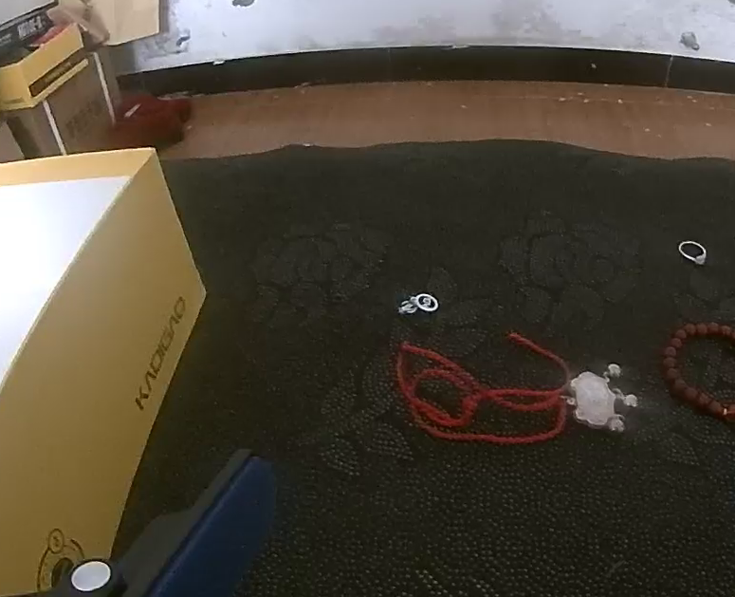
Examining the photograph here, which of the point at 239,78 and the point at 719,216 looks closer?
the point at 719,216

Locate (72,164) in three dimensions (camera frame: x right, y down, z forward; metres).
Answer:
(-0.179, -0.075, 0.309)

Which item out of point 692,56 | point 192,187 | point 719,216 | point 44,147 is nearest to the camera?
point 719,216

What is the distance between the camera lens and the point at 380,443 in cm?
28.1

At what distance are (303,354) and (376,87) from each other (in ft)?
4.560

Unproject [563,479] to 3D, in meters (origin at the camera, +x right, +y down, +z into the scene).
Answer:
(0.089, 0.086, 0.252)

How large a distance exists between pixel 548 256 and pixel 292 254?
0.170 meters

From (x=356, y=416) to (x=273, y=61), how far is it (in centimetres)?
151.8

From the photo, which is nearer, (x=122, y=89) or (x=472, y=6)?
(x=472, y=6)

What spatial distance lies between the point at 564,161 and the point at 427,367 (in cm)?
22.6

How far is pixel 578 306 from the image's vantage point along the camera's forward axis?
1.069ft

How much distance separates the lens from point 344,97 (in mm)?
1557

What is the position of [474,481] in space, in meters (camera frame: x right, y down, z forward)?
(0.047, 0.086, 0.259)

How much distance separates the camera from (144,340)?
295 mm

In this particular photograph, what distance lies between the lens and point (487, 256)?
36.6 cm

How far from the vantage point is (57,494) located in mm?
217

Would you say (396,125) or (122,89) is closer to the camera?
(396,125)

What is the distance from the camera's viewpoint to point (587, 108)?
54.68 inches

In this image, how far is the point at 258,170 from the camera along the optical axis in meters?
0.476

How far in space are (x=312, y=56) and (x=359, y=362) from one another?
1.450 meters

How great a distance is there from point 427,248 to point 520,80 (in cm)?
133.5

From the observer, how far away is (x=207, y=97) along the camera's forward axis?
1.681 metres

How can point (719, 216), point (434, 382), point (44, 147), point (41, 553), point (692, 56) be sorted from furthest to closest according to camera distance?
point (692, 56)
point (44, 147)
point (719, 216)
point (434, 382)
point (41, 553)
